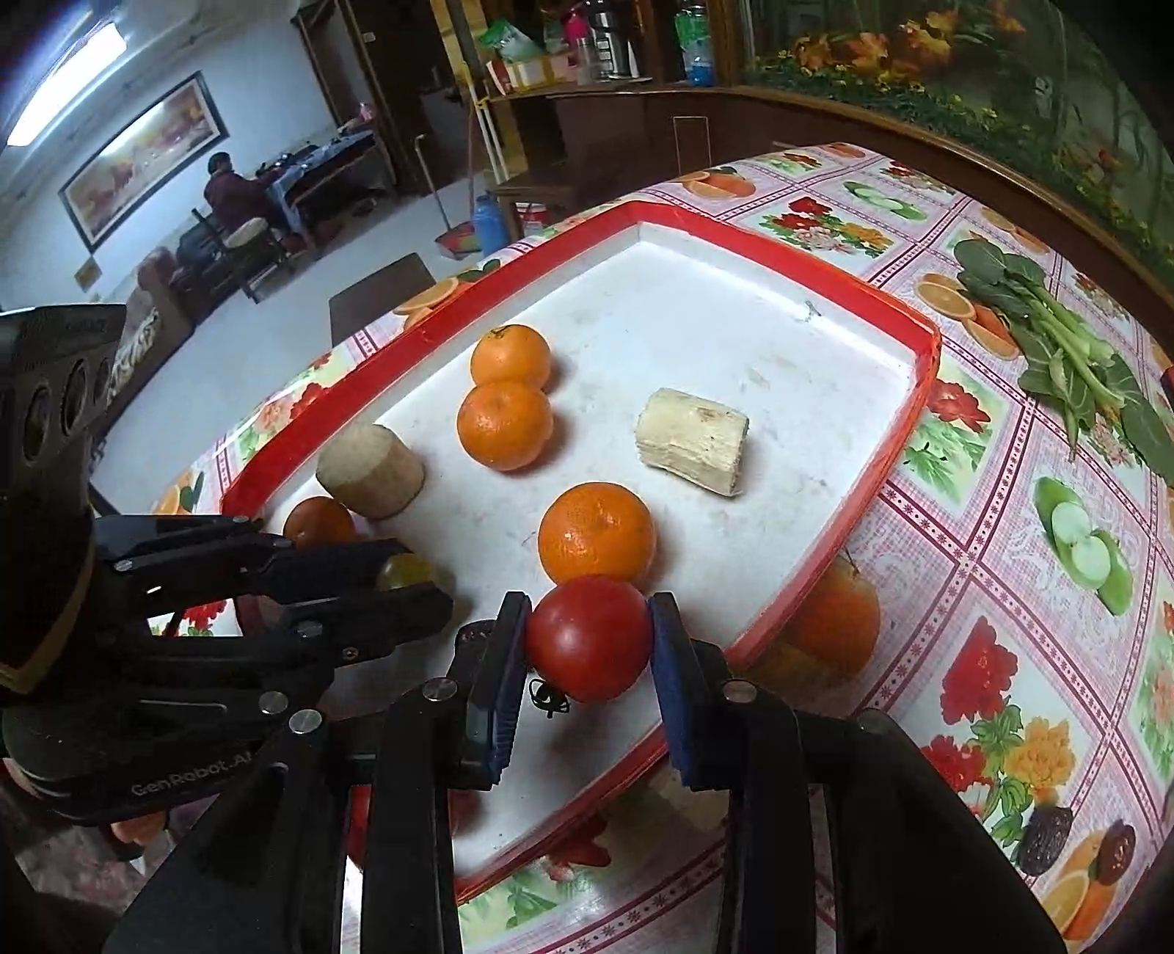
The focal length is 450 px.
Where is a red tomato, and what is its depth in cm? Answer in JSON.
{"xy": [588, 634], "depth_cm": 9.9}
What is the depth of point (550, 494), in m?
0.170
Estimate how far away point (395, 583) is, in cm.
13.7
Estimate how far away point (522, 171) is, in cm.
163.7
